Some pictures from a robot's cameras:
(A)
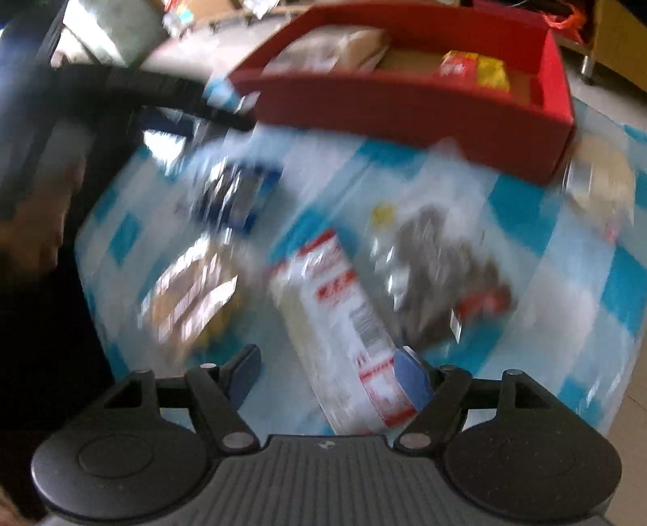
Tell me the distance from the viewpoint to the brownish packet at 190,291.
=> It's about 8.0 in away.
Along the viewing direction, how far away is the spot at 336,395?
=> Maybe 6.5 in.
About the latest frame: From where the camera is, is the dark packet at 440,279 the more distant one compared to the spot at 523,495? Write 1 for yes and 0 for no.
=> 1
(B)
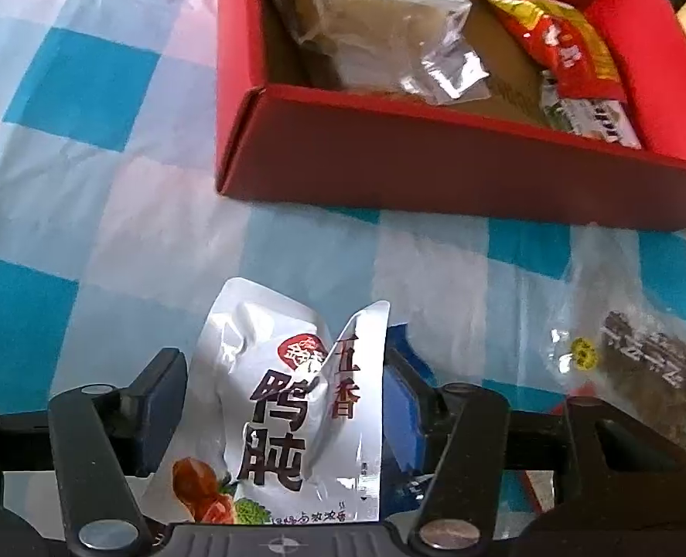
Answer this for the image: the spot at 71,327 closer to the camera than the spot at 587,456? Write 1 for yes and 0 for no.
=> 0
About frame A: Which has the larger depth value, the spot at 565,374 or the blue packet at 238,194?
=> That would be the blue packet at 238,194.
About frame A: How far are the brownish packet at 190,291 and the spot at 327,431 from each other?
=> Best guess: 5.3 in.
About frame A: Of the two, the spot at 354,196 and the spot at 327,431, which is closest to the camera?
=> The spot at 327,431, by the look of it.
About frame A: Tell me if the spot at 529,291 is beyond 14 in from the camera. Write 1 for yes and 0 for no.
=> 0
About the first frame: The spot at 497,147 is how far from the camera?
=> The spot at 497,147 sits about 6.5 in away.
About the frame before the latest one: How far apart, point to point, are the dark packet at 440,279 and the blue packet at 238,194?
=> 6.4 in
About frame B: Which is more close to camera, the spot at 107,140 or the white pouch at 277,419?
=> The white pouch at 277,419, it seems.
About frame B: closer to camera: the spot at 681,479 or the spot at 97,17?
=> The spot at 681,479, it seems.
